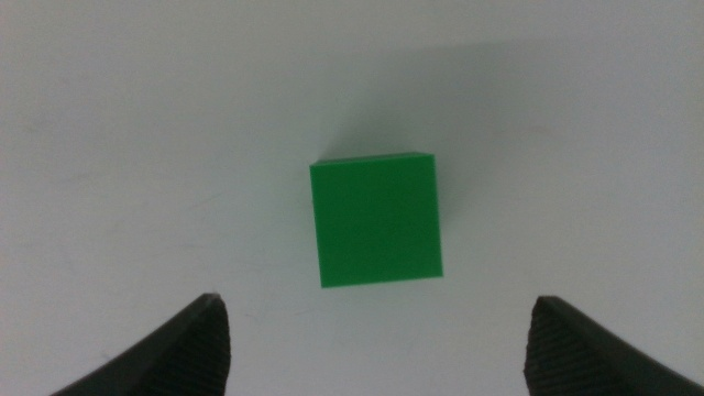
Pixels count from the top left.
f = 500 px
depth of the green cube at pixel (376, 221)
0.196 metres
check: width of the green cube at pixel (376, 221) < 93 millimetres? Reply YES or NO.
YES
